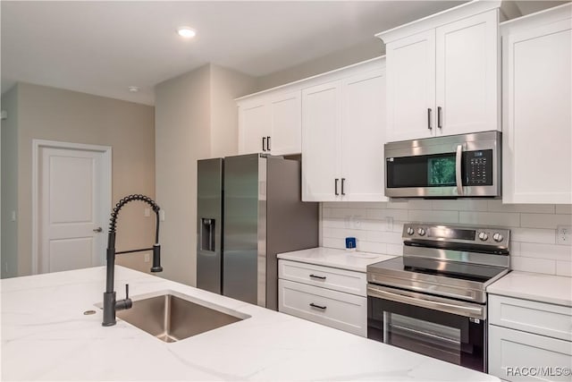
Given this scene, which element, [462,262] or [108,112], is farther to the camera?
[108,112]

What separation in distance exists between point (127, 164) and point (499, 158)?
14.7ft

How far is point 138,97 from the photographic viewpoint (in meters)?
4.80

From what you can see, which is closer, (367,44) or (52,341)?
(52,341)

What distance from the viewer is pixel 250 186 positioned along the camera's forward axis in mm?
2836

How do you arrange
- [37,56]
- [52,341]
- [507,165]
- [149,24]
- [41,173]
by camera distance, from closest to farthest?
[52,341]
[507,165]
[149,24]
[37,56]
[41,173]

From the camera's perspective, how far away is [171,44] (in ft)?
10.1

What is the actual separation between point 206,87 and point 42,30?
1.35 m

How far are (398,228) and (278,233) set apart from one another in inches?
36.6

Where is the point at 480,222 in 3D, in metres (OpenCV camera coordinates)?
(1.27, 0.20, 2.39)

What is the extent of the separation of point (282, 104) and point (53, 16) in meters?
1.82

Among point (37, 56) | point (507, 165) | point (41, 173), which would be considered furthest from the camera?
point (41, 173)

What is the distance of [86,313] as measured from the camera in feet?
4.90

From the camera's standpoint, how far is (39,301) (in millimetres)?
1654

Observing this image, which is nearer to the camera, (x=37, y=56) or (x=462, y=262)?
(x=462, y=262)

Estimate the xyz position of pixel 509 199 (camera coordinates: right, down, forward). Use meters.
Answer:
(1.24, 0.05, 2.03)

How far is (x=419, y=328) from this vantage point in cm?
210

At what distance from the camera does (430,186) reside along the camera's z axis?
7.45 feet

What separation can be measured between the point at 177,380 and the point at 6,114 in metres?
5.02

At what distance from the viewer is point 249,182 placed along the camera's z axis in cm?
284

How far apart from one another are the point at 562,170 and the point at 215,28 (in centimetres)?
243

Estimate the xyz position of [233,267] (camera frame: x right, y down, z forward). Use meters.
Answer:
(-0.42, 0.62, 2.96)

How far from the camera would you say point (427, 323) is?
2.06 meters
